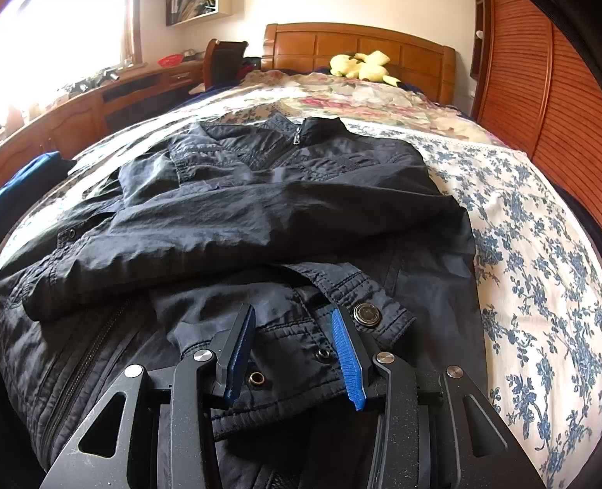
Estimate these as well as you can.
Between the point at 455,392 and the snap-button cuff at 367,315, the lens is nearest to the point at 455,392.
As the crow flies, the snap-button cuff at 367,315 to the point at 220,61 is 149.7 cm.
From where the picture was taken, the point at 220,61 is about 101.6 cm away.
